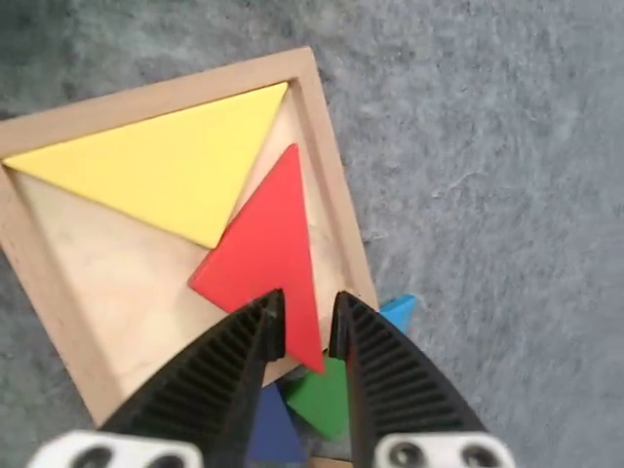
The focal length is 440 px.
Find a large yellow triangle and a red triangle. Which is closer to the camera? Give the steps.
Large yellow triangle: at (167, 161), depth ≈ 15.5 cm
Red triangle: at (258, 264), depth ≈ 18.0 cm
Comparison: 15.5 < 18.0
Closer: large yellow triangle
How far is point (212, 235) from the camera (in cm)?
16.6
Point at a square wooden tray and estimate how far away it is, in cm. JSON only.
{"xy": [331, 175], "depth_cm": 19.4}
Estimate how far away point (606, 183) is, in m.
0.355
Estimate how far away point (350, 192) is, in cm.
21.6
